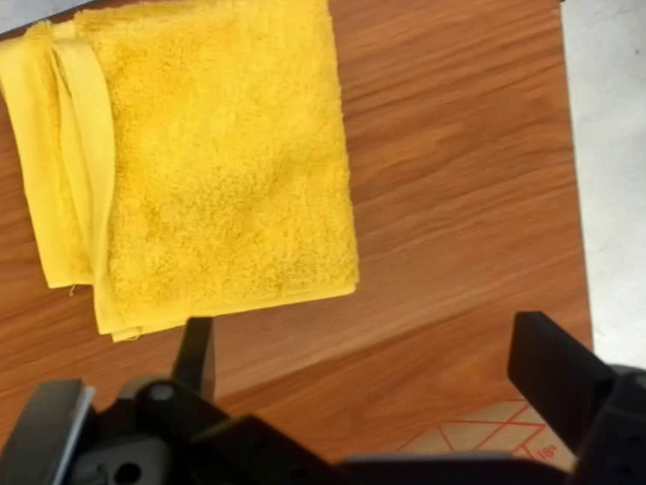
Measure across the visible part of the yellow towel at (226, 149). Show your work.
Real size ~ 17.0 cm
Edges: (25, 191), (342, 126)
Size in pixels = sqrt((342 - 25)**2 + (191 - 126)**2) = 324 px
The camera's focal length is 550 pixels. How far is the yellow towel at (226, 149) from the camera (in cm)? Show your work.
Depth = focal length * real size / size in pixels = 550 * 17.0 / 324 = 28.9 cm
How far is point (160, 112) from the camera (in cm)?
28.5
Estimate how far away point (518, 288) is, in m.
0.35
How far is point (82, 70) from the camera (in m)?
0.27
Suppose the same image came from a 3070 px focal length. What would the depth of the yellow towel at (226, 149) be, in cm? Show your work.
Depth = focal length * real size / size in pixels = 3070 * 17.0 / 324 = 161.1 cm
